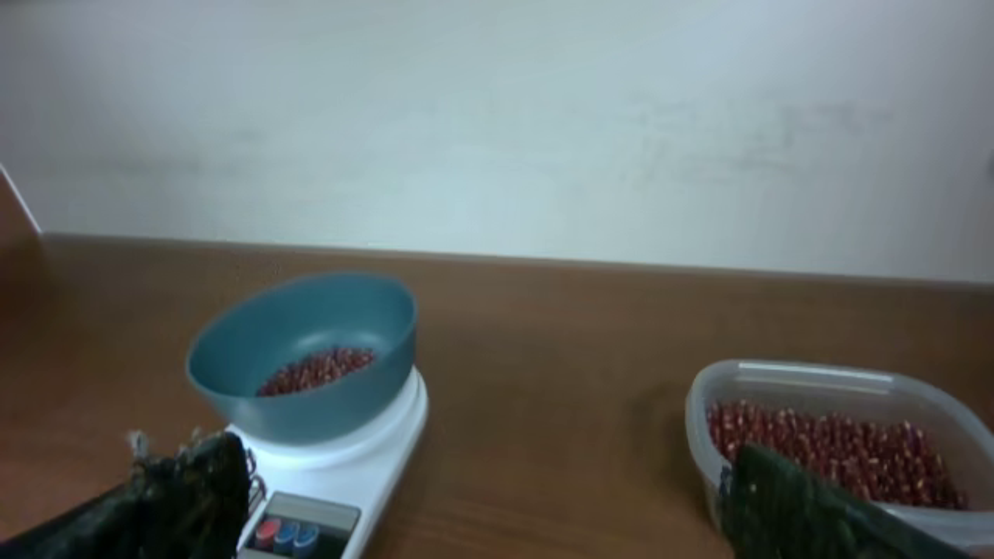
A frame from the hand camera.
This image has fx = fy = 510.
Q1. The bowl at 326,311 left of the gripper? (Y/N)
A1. Y

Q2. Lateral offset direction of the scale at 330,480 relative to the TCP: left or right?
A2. Going by the photo, left.

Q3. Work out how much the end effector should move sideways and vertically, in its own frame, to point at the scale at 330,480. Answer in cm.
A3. The gripper should go 11.6 centimetres left and 20.5 centimetres down.

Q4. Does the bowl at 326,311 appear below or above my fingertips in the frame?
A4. In the frame, the bowl at 326,311 is above the fingertips.

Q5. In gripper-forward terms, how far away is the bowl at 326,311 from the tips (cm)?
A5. Approximately 33.1 centimetres.

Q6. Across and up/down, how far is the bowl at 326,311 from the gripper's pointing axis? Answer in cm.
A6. The alignment correction needed for the bowl at 326,311 in gripper coordinates is 15.3 centimetres left and 14.6 centimetres down.

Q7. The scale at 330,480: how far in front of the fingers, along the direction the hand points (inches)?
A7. Estimated 7.5 inches.

